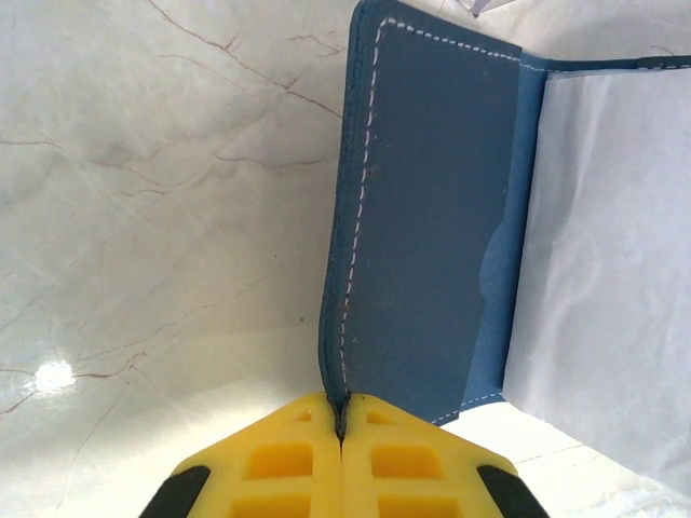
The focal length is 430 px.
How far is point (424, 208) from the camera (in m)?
0.106
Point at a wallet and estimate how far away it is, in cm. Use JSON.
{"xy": [445, 97], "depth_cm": 10.1}
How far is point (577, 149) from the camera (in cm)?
10.5
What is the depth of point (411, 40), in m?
0.095
